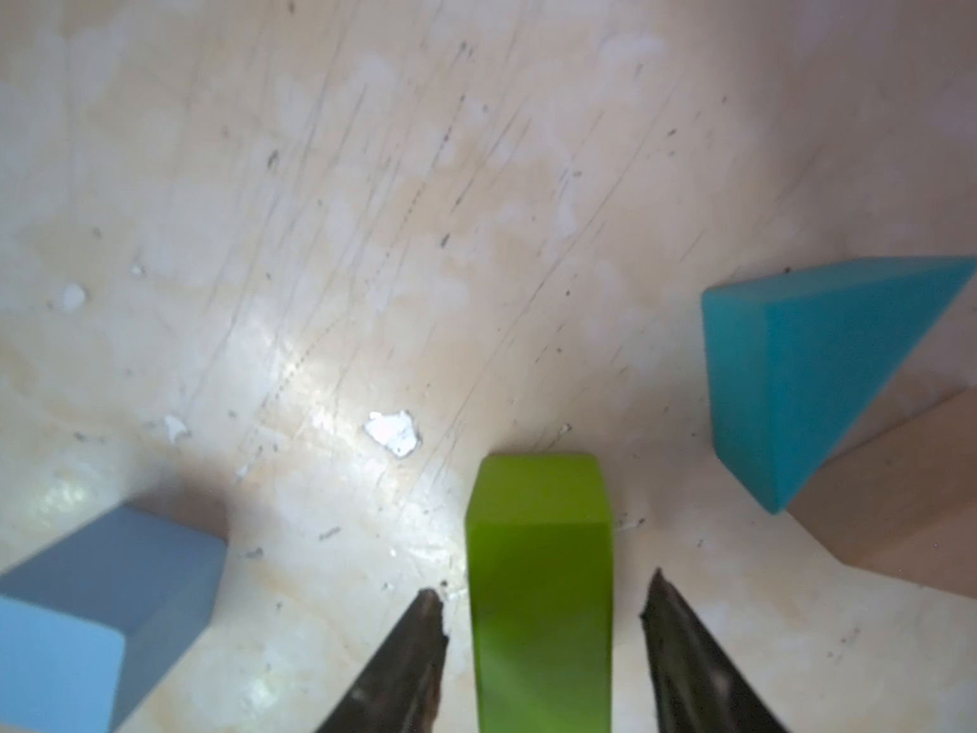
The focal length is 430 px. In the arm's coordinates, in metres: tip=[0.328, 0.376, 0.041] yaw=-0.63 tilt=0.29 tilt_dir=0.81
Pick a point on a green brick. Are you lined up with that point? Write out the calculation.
Green brick: pixel (540, 595)
Going straight down, the gripper lands at: (546, 610)
Error right in the picture ≈ -0.001 m
Error up in the picture ≈ 0.009 m
Picture right, in the arm's axes = (cos(yaw), sin(yaw)) = (cos(-0.63), sin(-0.63)) = (0.808, -0.589)
Picture up, in the arm's axes = (-sin(yaw), cos(yaw)) = (0.589, 0.808)
Move = error right * picture right + error up * picture up = -0.001 * (0.808, -0.589) + 0.009 * (0.589, 0.808) = (0.004, 0.008) m
New position = tip + move = (0.328, 0.376) + (0.004, 0.008) = (0.332, 0.384) m
Length of the move = sqrt(0.004^2 + 0.008^2) = 0.009 m
Lined up (within 0.02 m)? 0.009 < 0.02, so yes
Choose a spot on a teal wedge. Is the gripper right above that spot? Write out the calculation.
Teal wedge: pixel (798, 369)
Going straight down, the gripper lands at: (546, 610)
Error right in the picture ≈ 0.049 m
Error up in the picture ≈ 0.052 m
Picture right, in the arm's axes = (cos(yaw), sin(yaw)) = (cos(-0.63), sin(-0.63)) = (0.808, -0.589)
Picture up, in the arm's axes = (-sin(yaw), cos(yaw)) = (0.589, 0.808)
Move = error right * picture right + error up * picture up = 0.049 * (0.808, -0.589) + 0.052 * (0.589, 0.808) = (0.070, 0.013) m
New position = tip + move = (0.328, 0.376) + (0.070, 0.013) = (0.398, 0.389) m
Length of the move = sqrt(0.070^2 + 0.013^2) = 0.071 m
Lined up (within 0.02 m)? 0.071 >= 0.02, so no
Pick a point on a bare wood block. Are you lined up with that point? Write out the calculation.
Bare wood block: pixel (957, 502)
Going straight down, the gripper lands at: (546, 610)
Error right in the picture ≈ 0.087 m
Error up in the picture ≈ 0.025 m
Picture right, in the arm's axes = (cos(yaw), sin(yaw)) = (cos(-0.63), sin(-0.63)) = (0.808, -0.589)
Picture up, in the arm's axes = (-sin(yaw), cos(yaw)) = (0.589, 0.808)
Move = error right * picture right + error up * picture up = 0.087 * (0.808, -0.589) + 0.025 * (0.589, 0.808) = (0.085, -0.031) m
New position = tip + move = (0.328, 0.376) + (0.085, -0.031) = (0.413, 0.345) m
Length of the move = sqrt(0.085^2 + (-0.031)^2) = 0.090 m
Lined up (within 0.02 m)? 0.090 >= 0.02, so no
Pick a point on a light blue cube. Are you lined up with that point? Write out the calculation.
Light blue cube: pixel (72, 628)
Going straight down, the gripper lands at: (546, 610)
Error right in the picture ≈ -0.097 m
Error up in the picture ≈ 0.002 m
Picture right, in the arm's axes = (cos(yaw), sin(yaw)) = (cos(-0.63), sin(-0.63)) = (0.808, -0.589)
Picture up, in the arm's axes = (-sin(yaw), cos(yaw)) = (0.589, 0.808)
Move = error right * picture right + error up * picture up = -0.097 * (0.808, -0.589) + 0.002 * (0.589, 0.808) = (-0.077, 0.059) m
New position = tip + move = (0.328, 0.376) + (-0.077, 0.059) = (0.251, 0.435) m
Length of the move = sqrt((-0.077)^2 + 0.059^2) = 0.097 m
Lined up (within 0.02 m)? 0.097 >= 0.02, so no
